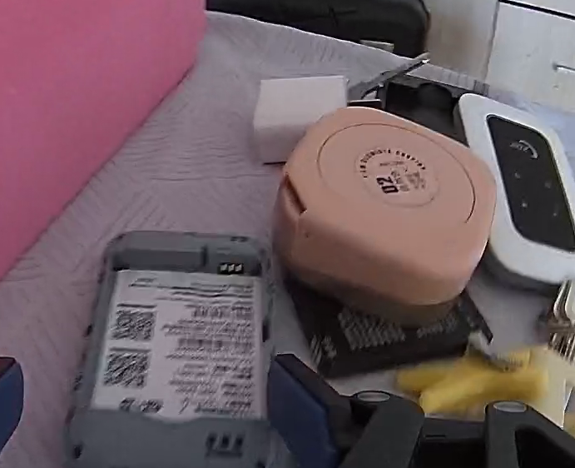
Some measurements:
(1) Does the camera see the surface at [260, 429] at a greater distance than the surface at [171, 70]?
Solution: No
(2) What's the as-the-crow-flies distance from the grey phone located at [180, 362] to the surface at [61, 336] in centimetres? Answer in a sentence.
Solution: Measured point to point, the grey phone located at [180, 362] and the surface at [61, 336] are 4.2 cm apart.
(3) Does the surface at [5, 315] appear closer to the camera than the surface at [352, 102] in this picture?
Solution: Yes
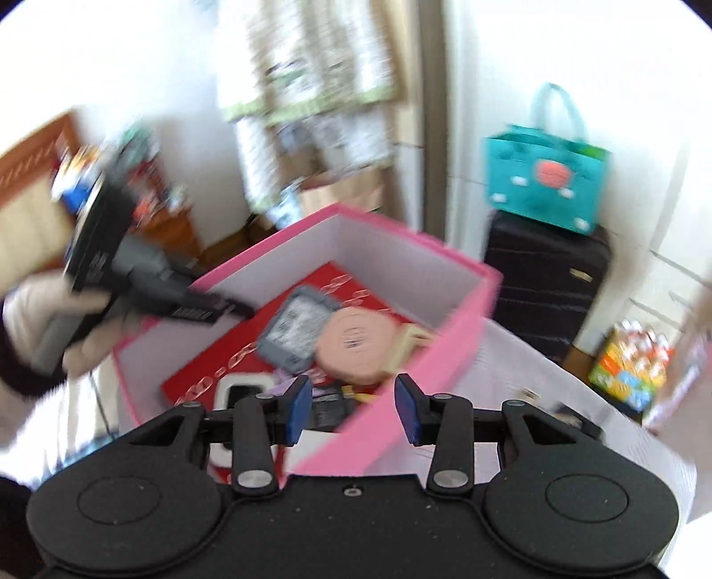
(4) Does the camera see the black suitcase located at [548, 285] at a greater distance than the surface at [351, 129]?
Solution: No
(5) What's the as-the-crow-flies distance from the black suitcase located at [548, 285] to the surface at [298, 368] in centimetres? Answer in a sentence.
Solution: Measured point to point, the black suitcase located at [548, 285] and the surface at [298, 368] are 75.3 cm apart.
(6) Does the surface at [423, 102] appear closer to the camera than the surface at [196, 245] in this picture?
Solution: Yes
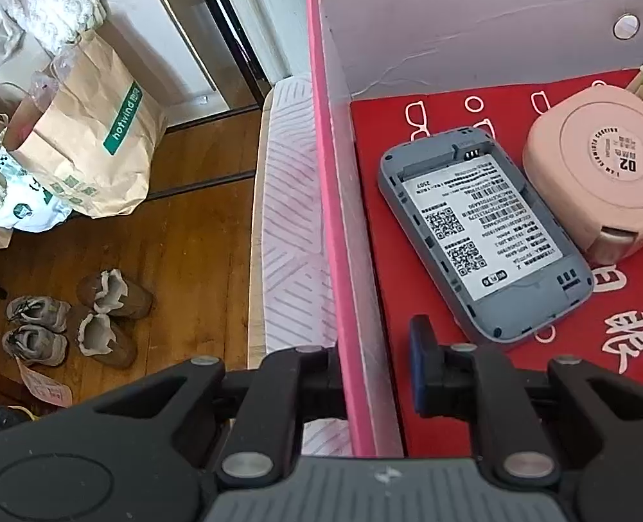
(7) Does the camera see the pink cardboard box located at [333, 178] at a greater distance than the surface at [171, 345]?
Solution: No
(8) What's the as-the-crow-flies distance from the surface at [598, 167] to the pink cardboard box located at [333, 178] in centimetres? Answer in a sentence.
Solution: Measured point to point, the surface at [598, 167] and the pink cardboard box located at [333, 178] are 11.8 cm apart.
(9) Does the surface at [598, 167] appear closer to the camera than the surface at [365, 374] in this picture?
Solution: No
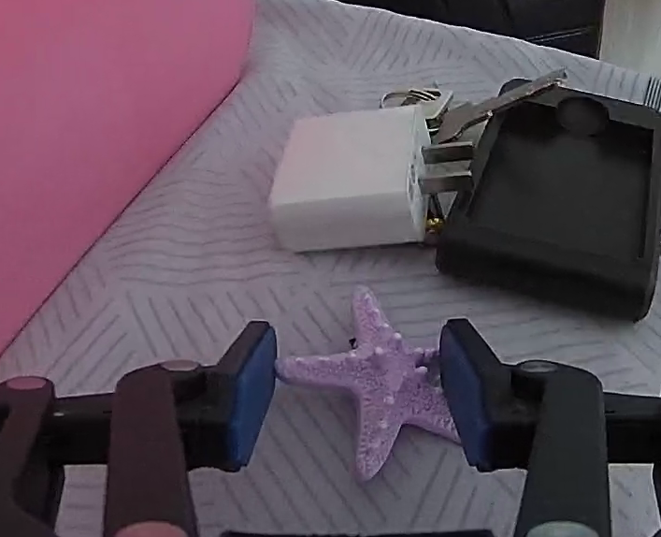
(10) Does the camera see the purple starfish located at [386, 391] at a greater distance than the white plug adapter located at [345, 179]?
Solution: No
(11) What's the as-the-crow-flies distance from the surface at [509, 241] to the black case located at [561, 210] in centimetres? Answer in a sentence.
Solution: Measured point to point, the surface at [509, 241] and the black case located at [561, 210] are 2.6 cm apart.
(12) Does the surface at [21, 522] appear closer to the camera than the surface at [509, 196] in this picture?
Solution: Yes
